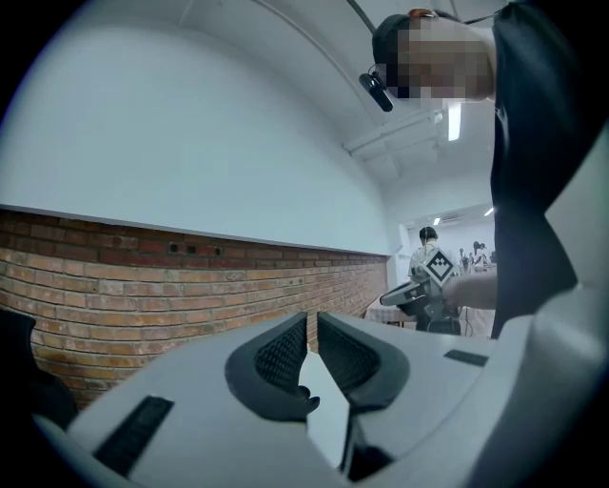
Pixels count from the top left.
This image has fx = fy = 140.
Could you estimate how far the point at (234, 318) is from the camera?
~61.6 cm.

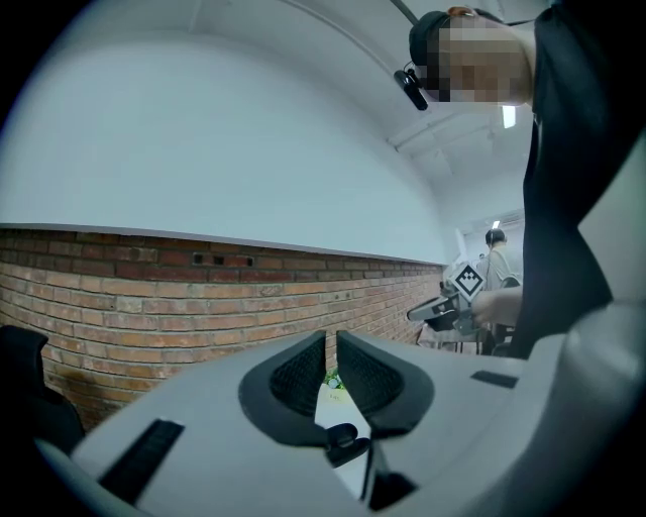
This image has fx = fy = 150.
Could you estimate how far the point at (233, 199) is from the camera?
~44.4 cm.

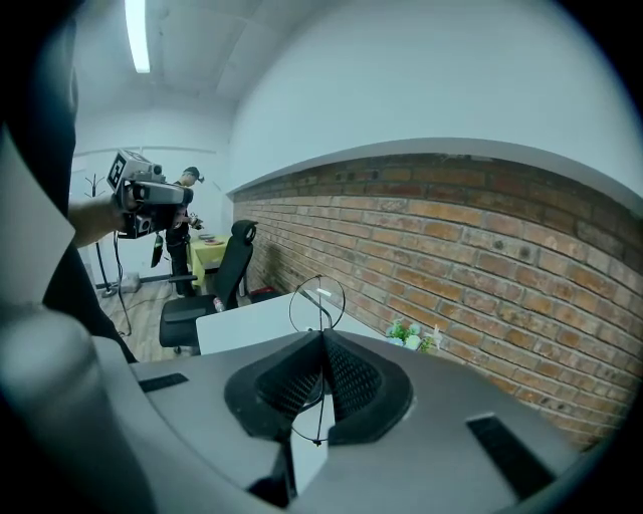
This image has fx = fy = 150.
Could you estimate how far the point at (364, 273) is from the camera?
~62.9 cm.

